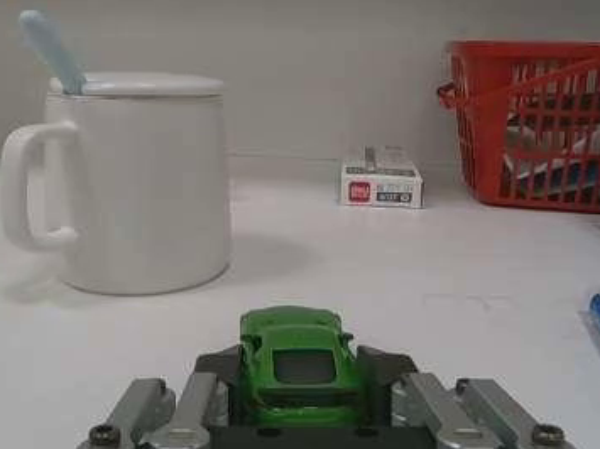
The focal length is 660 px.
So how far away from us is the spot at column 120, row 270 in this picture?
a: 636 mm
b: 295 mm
b

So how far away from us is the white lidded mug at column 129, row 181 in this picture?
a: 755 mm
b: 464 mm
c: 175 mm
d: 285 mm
d

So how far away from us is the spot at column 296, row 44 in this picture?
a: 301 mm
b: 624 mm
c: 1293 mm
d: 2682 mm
b

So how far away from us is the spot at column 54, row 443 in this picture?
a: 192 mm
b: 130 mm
a

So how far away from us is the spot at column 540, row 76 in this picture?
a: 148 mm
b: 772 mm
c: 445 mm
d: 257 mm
c

